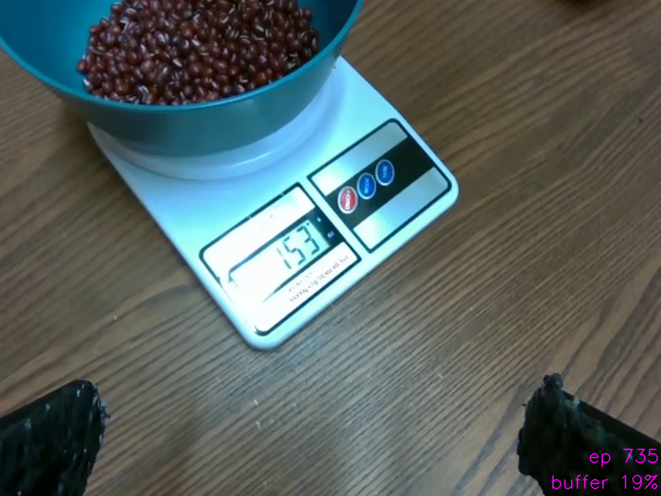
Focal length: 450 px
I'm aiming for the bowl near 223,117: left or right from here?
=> left
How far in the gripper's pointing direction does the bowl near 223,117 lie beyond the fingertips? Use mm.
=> 112 millimetres
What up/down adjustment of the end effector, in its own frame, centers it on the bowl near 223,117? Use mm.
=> up by 41 millimetres
